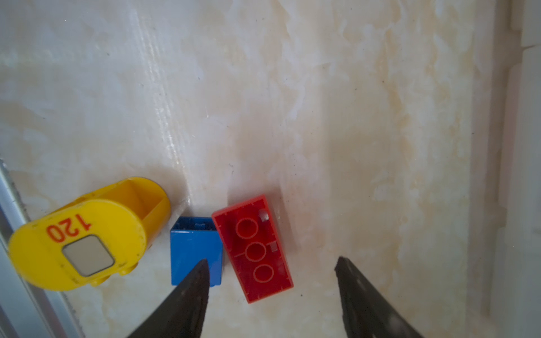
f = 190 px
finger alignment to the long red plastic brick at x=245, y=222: Left by 1.5 centimetres; up by 0.5 centimetres.
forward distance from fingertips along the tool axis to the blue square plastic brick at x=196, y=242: 2.3 centimetres.
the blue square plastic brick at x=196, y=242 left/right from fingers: Left by 4.6 centimetres.
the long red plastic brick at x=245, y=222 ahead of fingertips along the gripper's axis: 2.7 centimetres.
